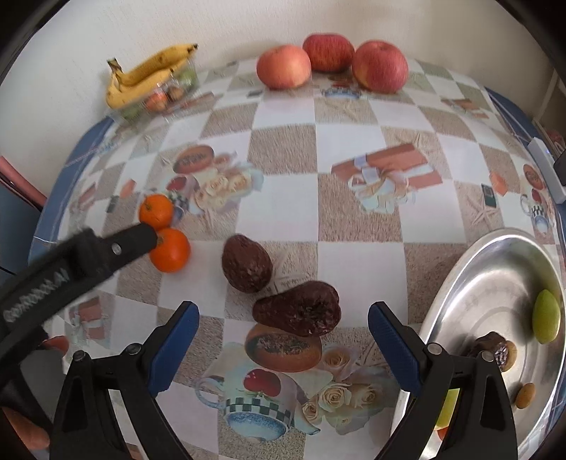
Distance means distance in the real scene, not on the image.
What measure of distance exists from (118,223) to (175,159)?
0.105m

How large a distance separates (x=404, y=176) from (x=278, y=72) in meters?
0.192

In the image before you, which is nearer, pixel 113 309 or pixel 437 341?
pixel 437 341

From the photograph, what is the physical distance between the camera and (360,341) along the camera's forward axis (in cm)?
13.0

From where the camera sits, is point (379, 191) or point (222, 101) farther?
point (222, 101)

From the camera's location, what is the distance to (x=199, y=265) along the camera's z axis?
16.9cm

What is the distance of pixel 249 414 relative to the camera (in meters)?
0.120

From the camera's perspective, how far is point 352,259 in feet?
0.495

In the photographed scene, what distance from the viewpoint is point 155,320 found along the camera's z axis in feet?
0.517

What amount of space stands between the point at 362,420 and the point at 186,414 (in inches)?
5.34

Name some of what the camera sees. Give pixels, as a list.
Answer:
- green fruit (546, 315)
- metal tray (470, 283)
- clear container (166, 95)

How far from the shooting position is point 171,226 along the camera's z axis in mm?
189

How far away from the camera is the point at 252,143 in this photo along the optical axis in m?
0.203

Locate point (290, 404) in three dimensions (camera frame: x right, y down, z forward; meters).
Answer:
(0.006, 0.112, 0.121)

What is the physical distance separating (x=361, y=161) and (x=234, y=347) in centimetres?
18.3

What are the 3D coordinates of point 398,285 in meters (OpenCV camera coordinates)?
(0.083, 0.030, 0.138)

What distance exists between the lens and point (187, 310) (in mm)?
97

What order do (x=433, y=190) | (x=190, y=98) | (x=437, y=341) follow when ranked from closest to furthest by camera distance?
(x=437, y=341), (x=433, y=190), (x=190, y=98)
